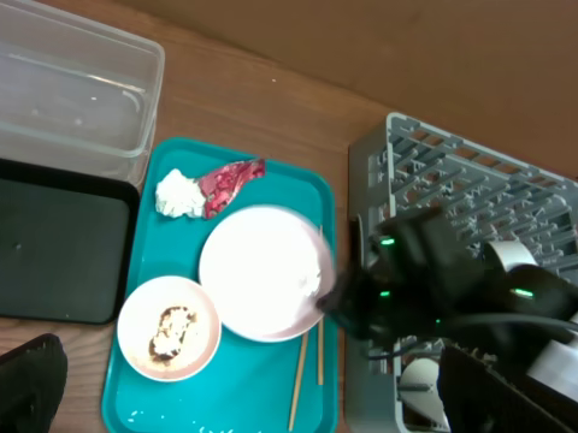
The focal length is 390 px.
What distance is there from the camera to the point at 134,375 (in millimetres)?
449

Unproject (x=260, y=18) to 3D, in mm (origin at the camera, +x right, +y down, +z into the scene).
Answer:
(-49, -337, 662)

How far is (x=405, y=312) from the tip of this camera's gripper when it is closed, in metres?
0.328

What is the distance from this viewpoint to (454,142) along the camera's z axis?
0.723 m

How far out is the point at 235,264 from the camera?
1.826 ft

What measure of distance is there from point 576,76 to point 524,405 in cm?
87.9

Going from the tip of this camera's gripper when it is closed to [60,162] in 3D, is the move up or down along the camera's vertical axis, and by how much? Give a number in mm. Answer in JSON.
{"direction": "up", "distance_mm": 101}

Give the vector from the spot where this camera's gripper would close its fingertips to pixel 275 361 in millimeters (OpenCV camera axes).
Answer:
(-10, 164, 438)

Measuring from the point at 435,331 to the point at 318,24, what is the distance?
533 mm

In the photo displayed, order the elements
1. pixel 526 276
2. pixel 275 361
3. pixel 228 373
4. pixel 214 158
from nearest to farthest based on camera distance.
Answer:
pixel 526 276 → pixel 228 373 → pixel 275 361 → pixel 214 158

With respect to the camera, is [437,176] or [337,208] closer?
[337,208]

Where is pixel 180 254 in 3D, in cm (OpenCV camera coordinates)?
(-15.1, 5.2, 52.8)

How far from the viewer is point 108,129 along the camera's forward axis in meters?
0.545

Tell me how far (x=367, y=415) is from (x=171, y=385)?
0.254 metres

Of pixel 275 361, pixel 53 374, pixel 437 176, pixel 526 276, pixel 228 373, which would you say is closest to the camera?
pixel 53 374

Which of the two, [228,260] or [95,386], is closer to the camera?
[95,386]

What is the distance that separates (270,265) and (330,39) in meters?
0.412

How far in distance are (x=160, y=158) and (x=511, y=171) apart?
0.684 m

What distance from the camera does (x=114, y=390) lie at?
17.04 inches

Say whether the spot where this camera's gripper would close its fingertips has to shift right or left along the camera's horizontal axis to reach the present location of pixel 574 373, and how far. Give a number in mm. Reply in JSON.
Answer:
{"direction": "right", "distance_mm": 206}

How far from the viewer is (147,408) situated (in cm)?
44.3

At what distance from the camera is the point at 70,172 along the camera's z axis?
0.470 meters

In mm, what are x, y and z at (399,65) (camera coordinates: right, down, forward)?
(202, -279, 742)

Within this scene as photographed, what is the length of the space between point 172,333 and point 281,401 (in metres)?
0.175

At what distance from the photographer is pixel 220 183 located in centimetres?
55.4

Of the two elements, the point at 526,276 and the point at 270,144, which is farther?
the point at 270,144

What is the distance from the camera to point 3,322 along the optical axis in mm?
410
